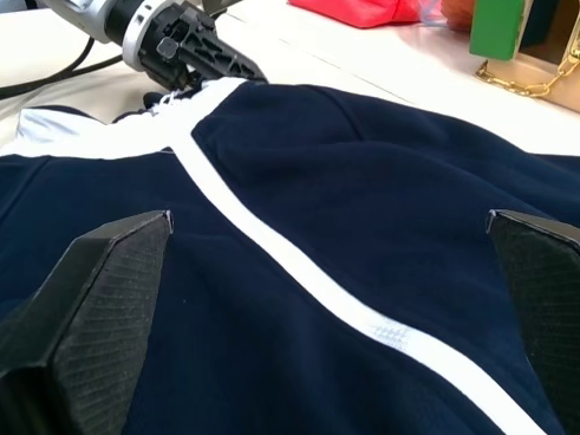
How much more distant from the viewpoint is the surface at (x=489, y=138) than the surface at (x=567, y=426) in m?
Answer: 0.204 metres.
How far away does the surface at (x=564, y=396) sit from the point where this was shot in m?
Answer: 0.075 metres.
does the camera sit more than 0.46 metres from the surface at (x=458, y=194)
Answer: No.
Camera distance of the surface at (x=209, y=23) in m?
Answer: 0.341 metres.
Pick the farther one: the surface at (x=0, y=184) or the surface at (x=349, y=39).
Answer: The surface at (x=349, y=39).
